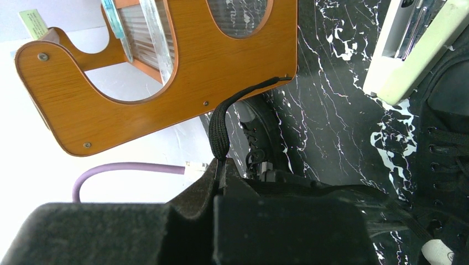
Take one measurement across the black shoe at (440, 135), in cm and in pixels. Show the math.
Actual span ≈ 14.2 cm
Edge pixels: (440, 70), (440, 239)
Span in pixels = 239 - 70 = 169 px
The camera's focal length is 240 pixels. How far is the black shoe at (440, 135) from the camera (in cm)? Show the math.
Depth = focal length · actual span / span in pixels = 240 · 14.2 / 169 = 20.2 cm
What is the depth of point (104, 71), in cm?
72.8
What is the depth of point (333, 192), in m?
0.21
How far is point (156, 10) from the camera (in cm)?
29.7
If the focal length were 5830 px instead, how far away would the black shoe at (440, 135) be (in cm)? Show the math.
Depth = focal length · actual span / span in pixels = 5830 · 14.2 / 169 = 489.9 cm
